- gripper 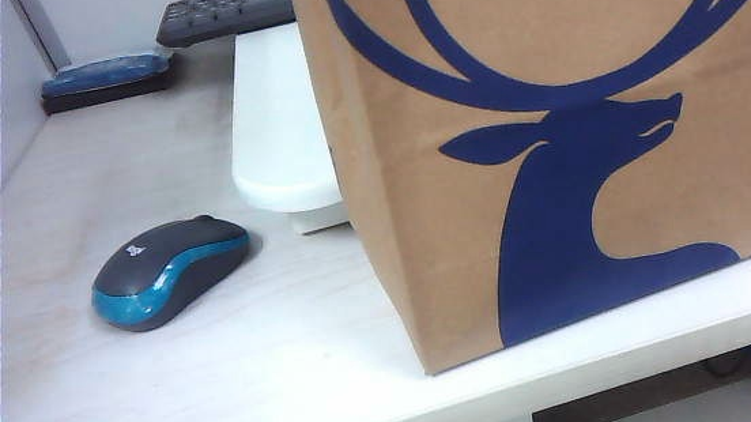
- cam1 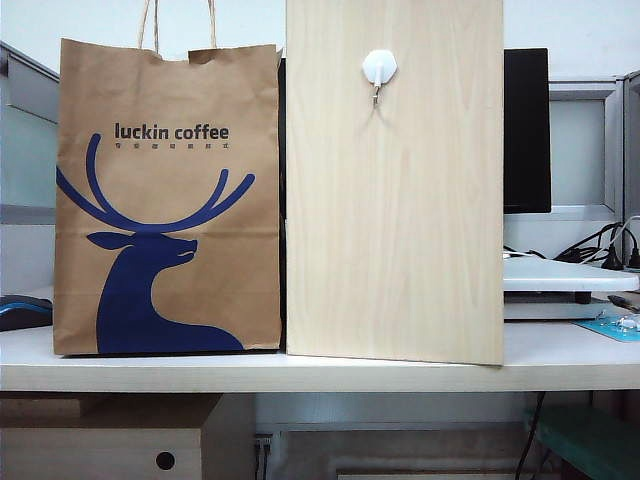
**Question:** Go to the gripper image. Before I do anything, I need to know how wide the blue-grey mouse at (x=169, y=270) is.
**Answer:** I'd say 50 mm.

